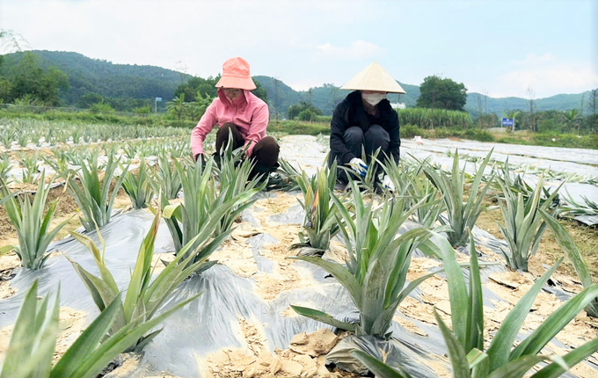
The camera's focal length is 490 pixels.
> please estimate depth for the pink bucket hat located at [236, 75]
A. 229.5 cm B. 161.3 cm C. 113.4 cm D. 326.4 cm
D
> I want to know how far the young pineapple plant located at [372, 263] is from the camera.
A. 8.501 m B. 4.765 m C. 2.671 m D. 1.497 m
D
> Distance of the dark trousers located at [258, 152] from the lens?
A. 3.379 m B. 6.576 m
A
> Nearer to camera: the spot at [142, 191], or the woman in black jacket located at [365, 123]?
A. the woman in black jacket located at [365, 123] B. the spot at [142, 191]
B
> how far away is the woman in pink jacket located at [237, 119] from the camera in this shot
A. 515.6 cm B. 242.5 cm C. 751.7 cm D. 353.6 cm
D
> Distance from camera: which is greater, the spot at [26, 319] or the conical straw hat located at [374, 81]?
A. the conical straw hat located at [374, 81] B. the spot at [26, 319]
A
